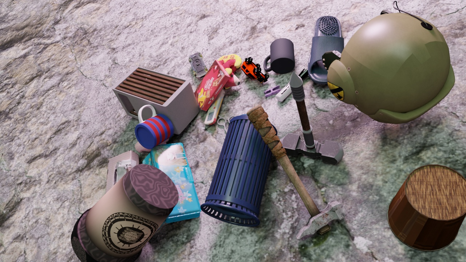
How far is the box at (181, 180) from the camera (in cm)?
89.8
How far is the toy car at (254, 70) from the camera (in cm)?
101.0
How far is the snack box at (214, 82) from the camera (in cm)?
100.7
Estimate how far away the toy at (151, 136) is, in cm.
100.2
